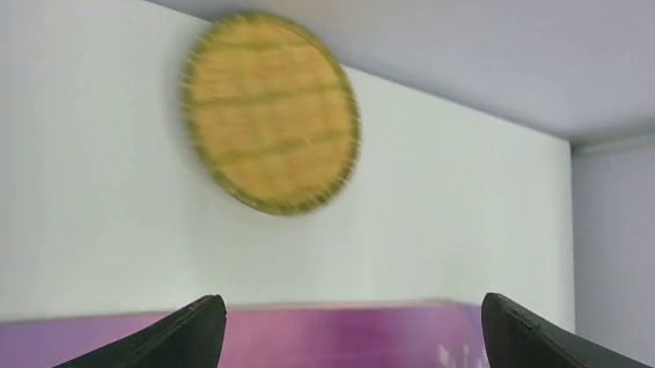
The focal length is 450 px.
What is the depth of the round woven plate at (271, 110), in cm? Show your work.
Real size ≈ 17.8 cm
Edges: (224, 18), (318, 207)
Size in pixels = sqrt((318 - 224)^2 + (207 - 18)^2) = 211 px
Distance from the camera = focal length * real size / size in pixels = 450 * 17.8 / 211 = 38.0 cm
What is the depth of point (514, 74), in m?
0.526
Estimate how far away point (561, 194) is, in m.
0.749
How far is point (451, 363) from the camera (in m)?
0.554
